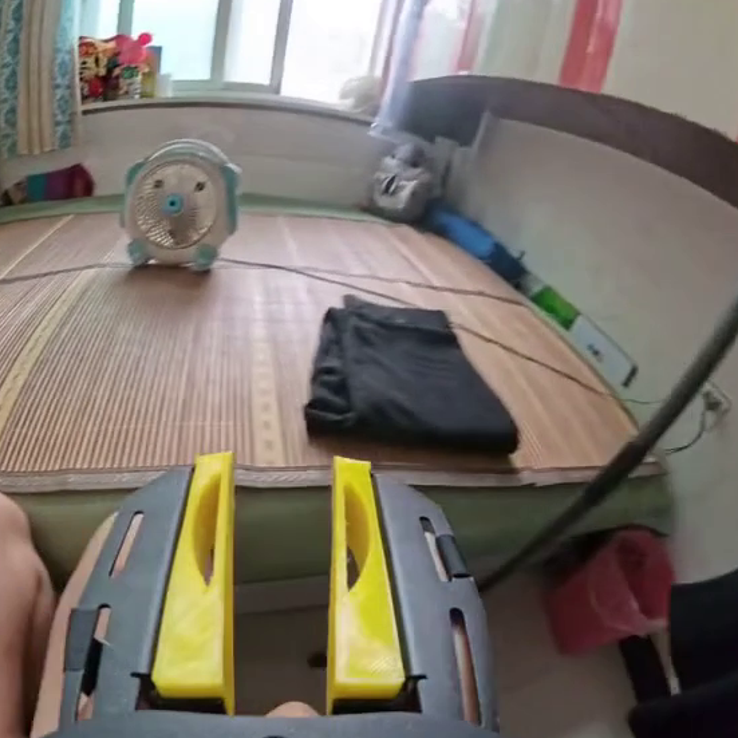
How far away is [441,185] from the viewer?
2157 mm

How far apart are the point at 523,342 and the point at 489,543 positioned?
2.159 feet

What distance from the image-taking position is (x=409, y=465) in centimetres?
57.8

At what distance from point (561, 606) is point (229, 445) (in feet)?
3.761

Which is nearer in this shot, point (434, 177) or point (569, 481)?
point (569, 481)

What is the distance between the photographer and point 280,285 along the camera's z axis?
3.234 ft

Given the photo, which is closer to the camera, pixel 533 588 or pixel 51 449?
pixel 51 449

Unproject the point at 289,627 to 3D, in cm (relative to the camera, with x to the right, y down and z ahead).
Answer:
(-18.2, 64.6, 78.1)

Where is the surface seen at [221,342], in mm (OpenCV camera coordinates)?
(-291, -63, 725)

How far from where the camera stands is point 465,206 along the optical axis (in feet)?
6.938

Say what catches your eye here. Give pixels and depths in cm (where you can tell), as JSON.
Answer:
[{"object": "bag", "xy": [607, 611], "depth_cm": 79.6}, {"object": "curtain", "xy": [24, 22]}]

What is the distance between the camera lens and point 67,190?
1.520 metres

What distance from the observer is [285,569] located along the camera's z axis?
1.601 feet

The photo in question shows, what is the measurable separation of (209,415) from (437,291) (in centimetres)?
88.2

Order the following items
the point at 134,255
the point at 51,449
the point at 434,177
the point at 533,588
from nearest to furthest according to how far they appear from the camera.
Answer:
the point at 51,449, the point at 134,255, the point at 533,588, the point at 434,177

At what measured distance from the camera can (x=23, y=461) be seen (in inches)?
15.03

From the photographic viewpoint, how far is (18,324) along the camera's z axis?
0.620 meters

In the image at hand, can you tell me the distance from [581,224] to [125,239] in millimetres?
1733
